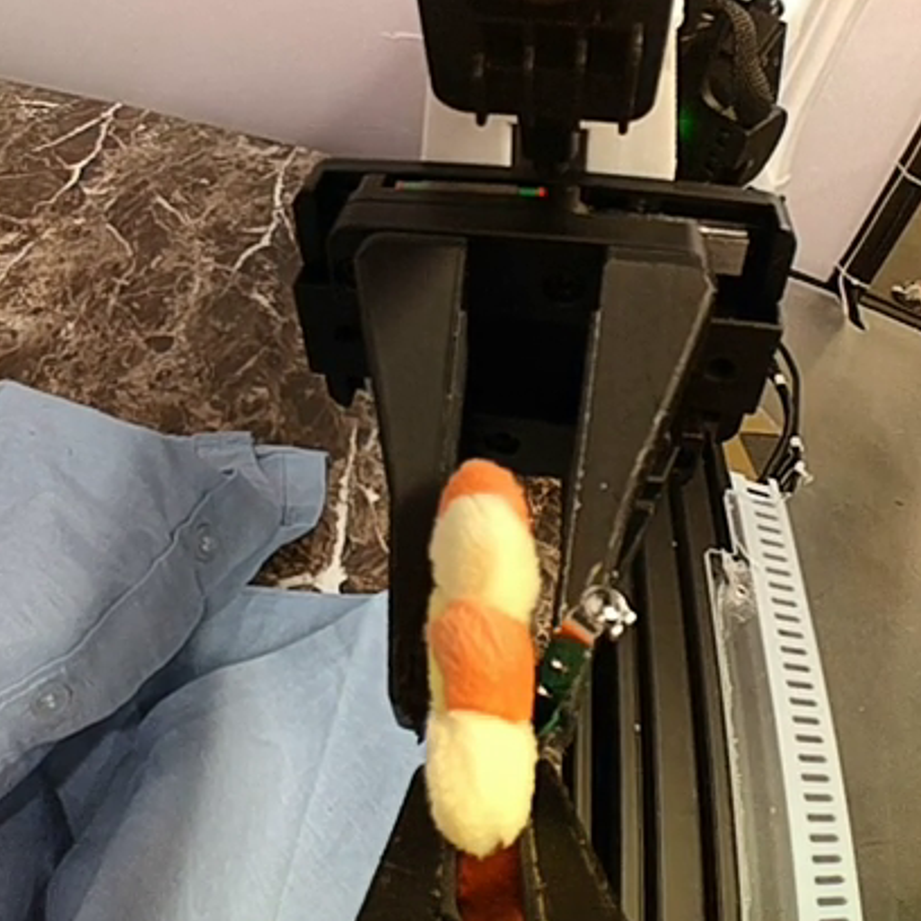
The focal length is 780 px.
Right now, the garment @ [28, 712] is 0.14 m from the gripper tips.
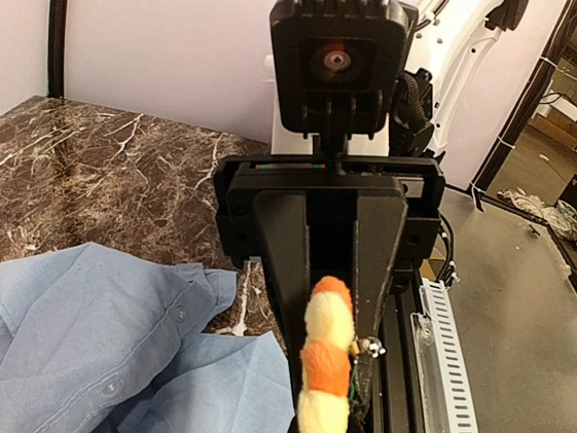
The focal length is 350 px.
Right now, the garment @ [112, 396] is 0.15 m from the gripper tips.
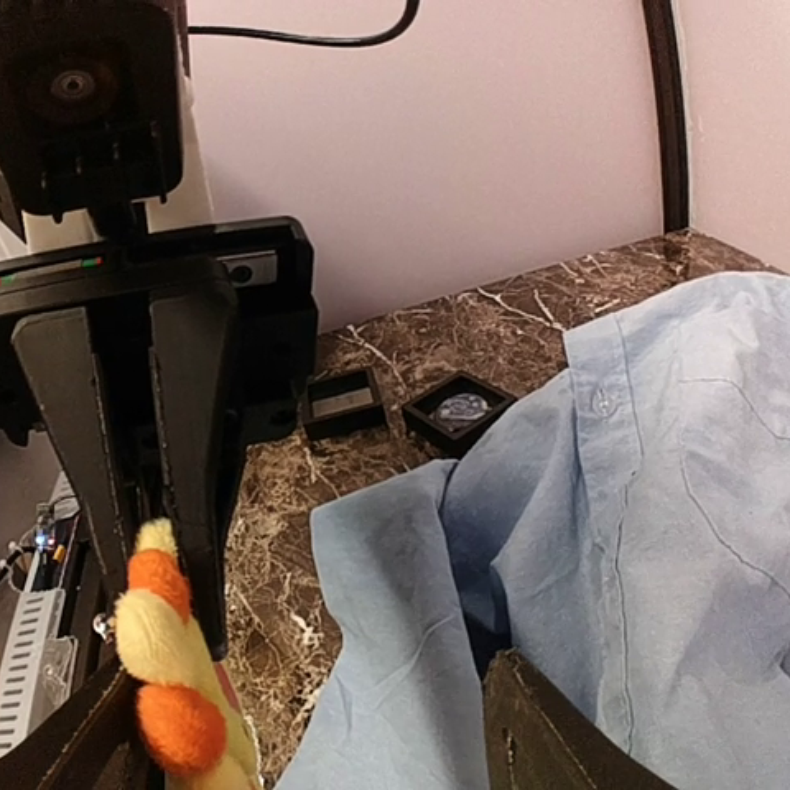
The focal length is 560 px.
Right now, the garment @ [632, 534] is 0.14 m from the gripper tips.
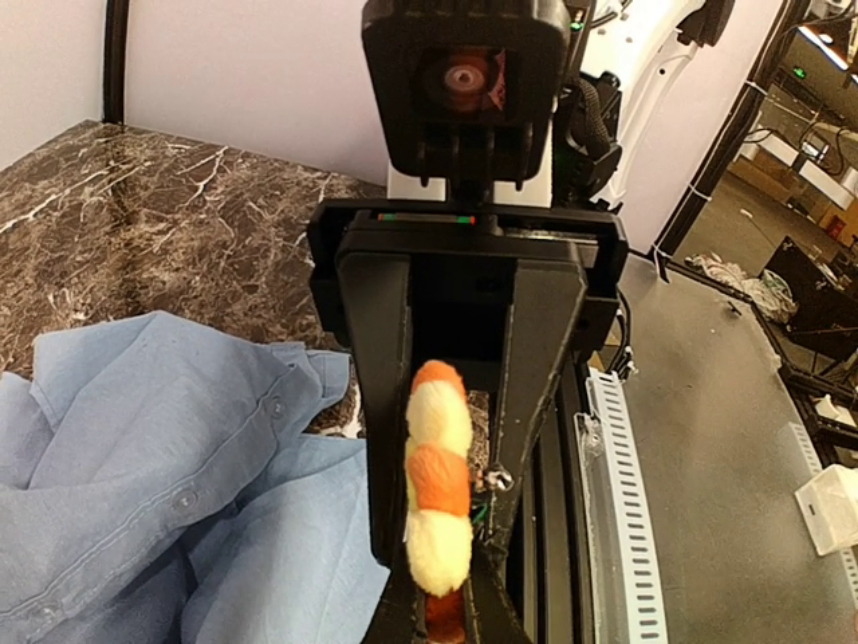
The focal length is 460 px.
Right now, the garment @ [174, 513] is 0.14 m from the gripper tips.
